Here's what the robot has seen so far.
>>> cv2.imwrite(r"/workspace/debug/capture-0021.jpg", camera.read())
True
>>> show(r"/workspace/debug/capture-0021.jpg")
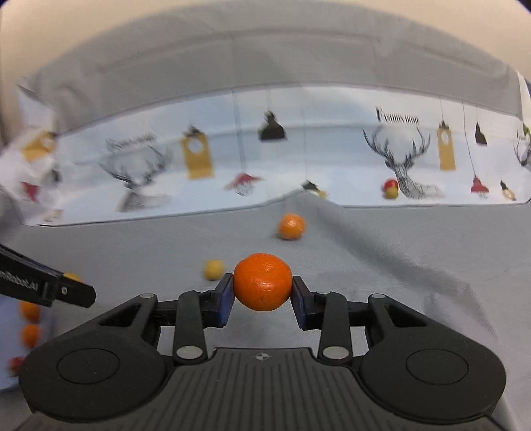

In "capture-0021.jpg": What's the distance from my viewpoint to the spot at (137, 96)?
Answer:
44.3 centimeters
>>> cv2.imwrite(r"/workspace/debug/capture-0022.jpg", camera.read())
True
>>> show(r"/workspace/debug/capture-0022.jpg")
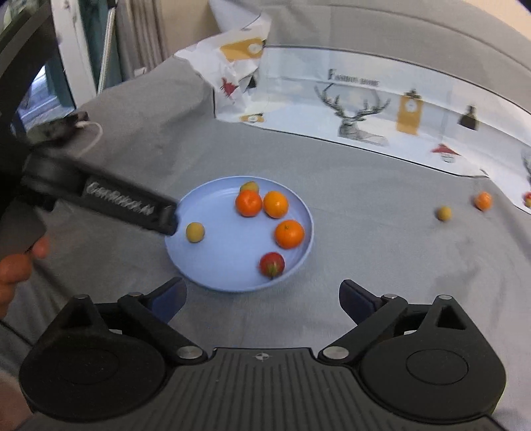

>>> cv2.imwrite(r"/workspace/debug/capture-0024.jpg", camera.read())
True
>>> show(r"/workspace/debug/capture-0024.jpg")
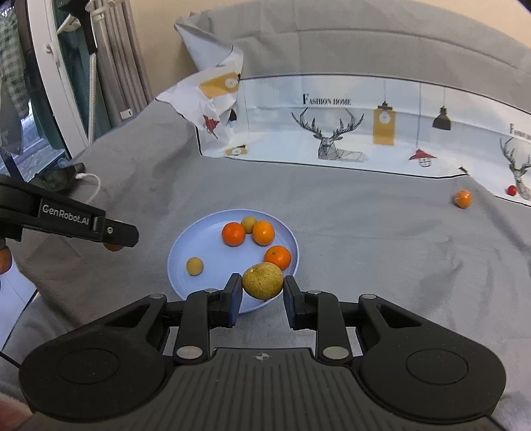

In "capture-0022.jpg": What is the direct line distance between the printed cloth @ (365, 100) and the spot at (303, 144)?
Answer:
22.2 centimeters
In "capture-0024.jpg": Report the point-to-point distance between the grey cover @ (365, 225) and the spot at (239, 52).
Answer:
52.4 centimeters
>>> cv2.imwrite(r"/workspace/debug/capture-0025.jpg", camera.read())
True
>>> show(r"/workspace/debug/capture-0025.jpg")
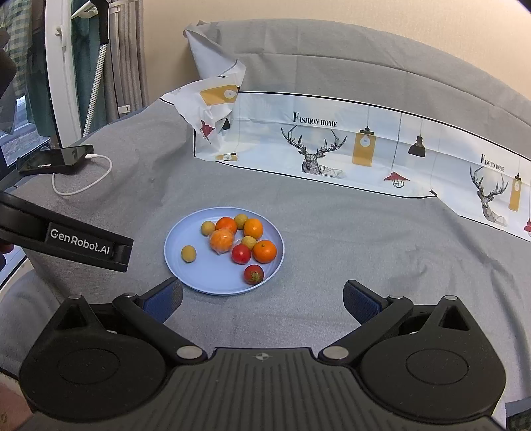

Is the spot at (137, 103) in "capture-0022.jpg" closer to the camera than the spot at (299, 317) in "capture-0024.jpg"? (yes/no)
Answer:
No
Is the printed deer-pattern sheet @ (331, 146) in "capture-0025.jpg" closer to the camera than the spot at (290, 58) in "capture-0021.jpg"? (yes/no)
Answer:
No
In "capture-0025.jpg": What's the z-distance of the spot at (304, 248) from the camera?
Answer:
43.2 centimeters
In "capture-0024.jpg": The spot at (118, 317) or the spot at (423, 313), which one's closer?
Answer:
The spot at (118, 317)
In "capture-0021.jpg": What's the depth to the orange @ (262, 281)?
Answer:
12.3 centimeters
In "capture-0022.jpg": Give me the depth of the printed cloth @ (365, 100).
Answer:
52.4 centimeters
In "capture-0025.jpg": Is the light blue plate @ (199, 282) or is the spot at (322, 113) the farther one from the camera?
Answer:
The spot at (322, 113)
